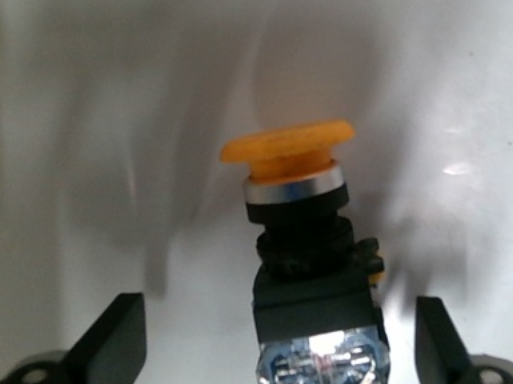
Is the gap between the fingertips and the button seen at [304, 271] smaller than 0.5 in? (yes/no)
No
